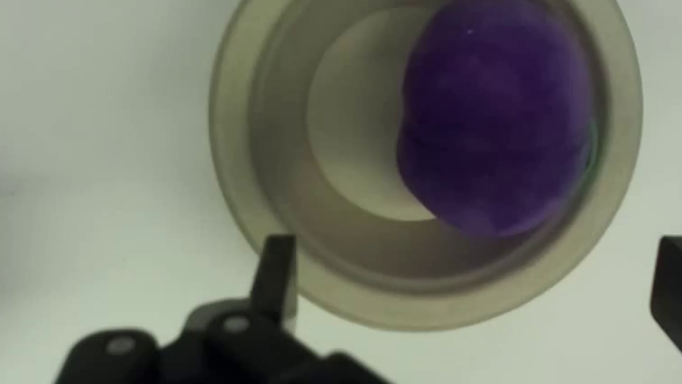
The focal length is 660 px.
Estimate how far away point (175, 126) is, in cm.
26.9
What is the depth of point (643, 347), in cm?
30.2
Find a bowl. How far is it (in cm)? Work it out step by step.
Location: (336, 8)
Opposite edges: (231, 210), (621, 15)
Span in pixels = sqrt((621 - 231)**2 + (210 - 15)**2) = 436 px
Physical span ~ 15.8 cm
Depth = focal length * physical span / span in pixels = 660 * 15.8 / 436 = 23.9 cm
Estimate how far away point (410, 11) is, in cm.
26.4
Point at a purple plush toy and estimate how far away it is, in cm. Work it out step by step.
Location: (493, 148)
Opposite edges: (403, 104), (591, 122)
Span in pixels = sqrt((591 - 403)**2 + (122 - 104)**2) = 189 px
Physical span ~ 6.3 cm
Depth = focal length * physical span / span in pixels = 660 * 6.3 / 189 = 22.0 cm
